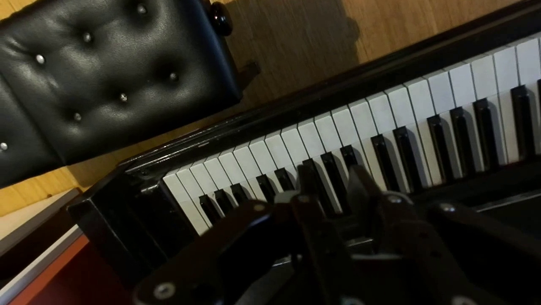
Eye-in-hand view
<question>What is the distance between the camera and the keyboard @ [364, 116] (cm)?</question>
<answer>About 38.8 cm.</answer>
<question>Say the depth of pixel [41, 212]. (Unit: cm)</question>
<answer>120.2 cm or so.</answer>
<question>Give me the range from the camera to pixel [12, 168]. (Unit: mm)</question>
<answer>810 mm from the camera.</answer>
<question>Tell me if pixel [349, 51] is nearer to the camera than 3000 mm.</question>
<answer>yes</answer>
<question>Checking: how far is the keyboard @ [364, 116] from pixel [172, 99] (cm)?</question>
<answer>Estimated: 46.4 cm.</answer>
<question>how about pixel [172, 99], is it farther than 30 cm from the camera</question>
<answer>yes</answer>
